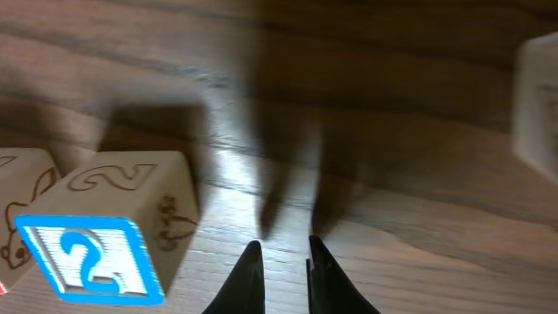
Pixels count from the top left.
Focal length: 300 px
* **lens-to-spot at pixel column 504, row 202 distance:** 0.087 meters.
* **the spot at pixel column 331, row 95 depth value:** 0.076 meters.
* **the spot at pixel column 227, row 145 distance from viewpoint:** 0.085 meters.
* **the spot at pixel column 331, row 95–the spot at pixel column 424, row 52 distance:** 0.023 meters.
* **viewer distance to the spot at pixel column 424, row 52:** 0.069 meters.
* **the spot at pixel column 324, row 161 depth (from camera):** 0.085 meters.
